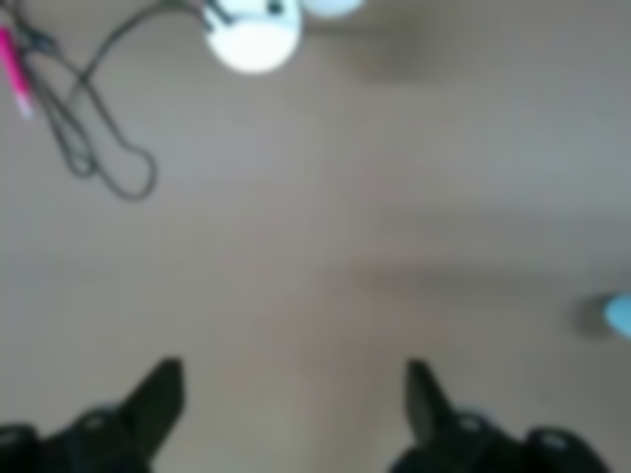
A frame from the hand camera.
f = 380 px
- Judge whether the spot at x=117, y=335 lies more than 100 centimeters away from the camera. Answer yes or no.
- No.
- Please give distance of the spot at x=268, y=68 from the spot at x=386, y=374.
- About 51.7 centimeters.
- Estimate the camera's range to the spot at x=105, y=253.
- About 61.4 centimeters.
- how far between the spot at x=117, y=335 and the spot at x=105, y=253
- About 14.0 centimeters.
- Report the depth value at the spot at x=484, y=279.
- About 60.7 centimeters.
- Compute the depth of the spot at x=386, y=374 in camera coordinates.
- About 63.6 centimeters.
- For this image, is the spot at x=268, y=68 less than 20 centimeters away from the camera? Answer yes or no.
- No.
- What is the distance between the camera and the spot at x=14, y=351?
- About 64.4 centimeters.
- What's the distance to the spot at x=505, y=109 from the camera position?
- About 56.5 centimeters.
